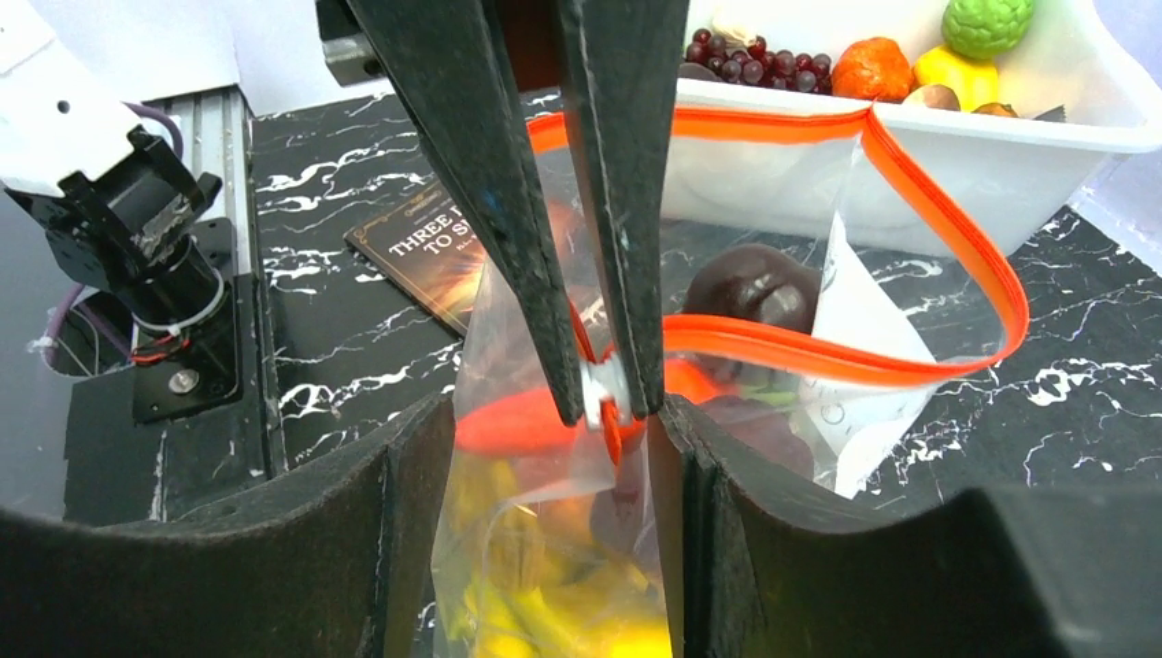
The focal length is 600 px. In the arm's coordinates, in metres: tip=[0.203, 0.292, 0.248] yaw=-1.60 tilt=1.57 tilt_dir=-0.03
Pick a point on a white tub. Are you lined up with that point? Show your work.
White tub: pixel (1010, 165)
Spot straight below the gripper: (548, 403)
Error right in the image ≈ 0.314 m
Error up in the image ≈ 0.264 m
Image right, in the arm's axes = (cos(yaw), sin(yaw)) = (cos(-1.60), sin(-1.60)) = (-0.029, -1.000)
Image up, in the arm's axes = (-sin(yaw), cos(yaw)) = (1.000, -0.029)
Move = error right × image right + error up × image up = 0.314 × (-0.029, -1.000) + 0.264 × (1.000, -0.029) = (0.255, -0.322) m
Goal = tip + move = (0.203, 0.292) + (0.255, -0.322) = (0.458, -0.030) m
Distance to move = √(0.255² + (-0.322)²) = 0.411 m
Lined up (within 0.02 m)? 0.411 ≥ 0.02, so no
